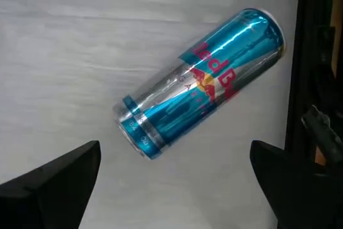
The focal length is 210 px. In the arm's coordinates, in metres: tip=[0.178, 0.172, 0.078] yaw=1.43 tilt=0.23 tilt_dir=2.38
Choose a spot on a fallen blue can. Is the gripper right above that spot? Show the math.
Fallen blue can: pixel (201, 79)
Spot straight below the gripper: (167, 131)
Offset right in the image ≈ 0.023 m
Offset up in the image ≈ 0.037 m
Image right, in the arm's axes = (cos(yaw), sin(yaw)) = (cos(1.43), sin(1.43)) = (0.140, 0.990)
Image up, in the arm's axes = (-sin(yaw), cos(yaw)) = (-0.990, 0.140)
Move = offset right · image right + offset up · image up = 0.023 · (0.140, 0.990) + 0.037 · (-0.990, 0.140) = (-0.033, 0.028) m
Target = tip + move = (0.178, 0.172) + (-0.033, 0.028) = (0.145, 0.200) m
Length of the move = √((-0.033)² + 0.028²) = 0.043 m
Lined up (within 0.02 m)? 0.043 ≥ 0.02, so no
